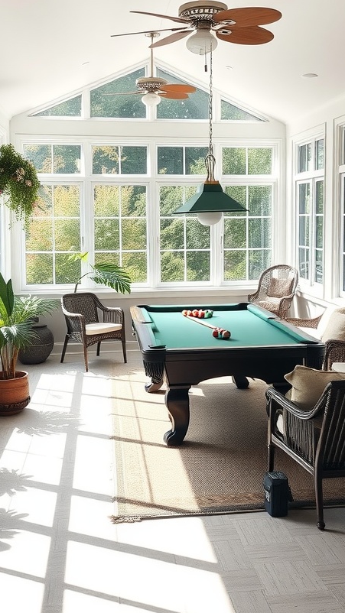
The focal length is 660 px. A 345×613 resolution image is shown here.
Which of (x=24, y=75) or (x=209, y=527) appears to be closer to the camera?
(x=209, y=527)

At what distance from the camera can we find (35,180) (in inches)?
287

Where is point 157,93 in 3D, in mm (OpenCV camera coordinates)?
(-141, -1963, 6032)

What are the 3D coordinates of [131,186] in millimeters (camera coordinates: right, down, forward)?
(-531, -1571, 8639)

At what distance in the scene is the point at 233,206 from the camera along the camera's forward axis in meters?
5.50

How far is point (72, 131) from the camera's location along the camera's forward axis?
8.43m

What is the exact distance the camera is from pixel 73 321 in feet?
25.3

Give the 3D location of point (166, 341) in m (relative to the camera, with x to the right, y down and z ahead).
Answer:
(-0.04, 0.26, 4.94)

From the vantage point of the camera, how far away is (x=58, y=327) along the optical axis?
850 cm

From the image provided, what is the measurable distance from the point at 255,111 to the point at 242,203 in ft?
4.05

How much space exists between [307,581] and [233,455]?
165 cm

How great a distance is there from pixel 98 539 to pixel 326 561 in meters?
1.17

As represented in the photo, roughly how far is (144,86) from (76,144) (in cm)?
269

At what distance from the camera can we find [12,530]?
3627 mm

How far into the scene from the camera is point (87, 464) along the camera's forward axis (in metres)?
4.62

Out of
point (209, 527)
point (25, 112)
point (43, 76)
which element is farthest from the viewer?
point (25, 112)

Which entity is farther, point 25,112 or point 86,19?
point 25,112

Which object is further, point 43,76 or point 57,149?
point 57,149

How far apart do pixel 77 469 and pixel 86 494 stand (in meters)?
0.44

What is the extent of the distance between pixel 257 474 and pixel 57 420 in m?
2.02

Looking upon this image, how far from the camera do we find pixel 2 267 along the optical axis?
25.8 ft

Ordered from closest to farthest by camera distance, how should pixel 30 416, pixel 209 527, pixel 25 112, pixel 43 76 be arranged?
pixel 209 527
pixel 30 416
pixel 43 76
pixel 25 112

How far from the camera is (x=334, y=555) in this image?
3297 millimetres
